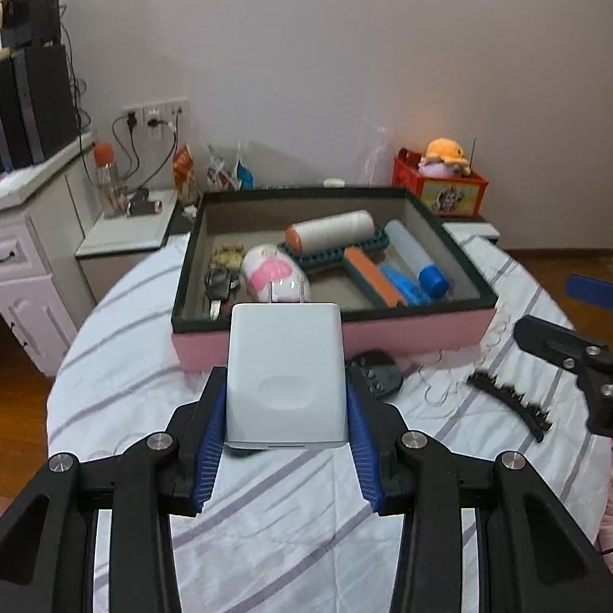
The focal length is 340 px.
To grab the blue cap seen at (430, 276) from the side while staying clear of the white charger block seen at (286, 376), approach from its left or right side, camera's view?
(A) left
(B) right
B
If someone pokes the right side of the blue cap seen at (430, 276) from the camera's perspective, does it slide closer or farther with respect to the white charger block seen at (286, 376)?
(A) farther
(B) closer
B
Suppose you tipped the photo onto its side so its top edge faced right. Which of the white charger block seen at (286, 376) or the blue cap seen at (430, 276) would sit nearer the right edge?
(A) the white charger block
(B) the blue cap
B
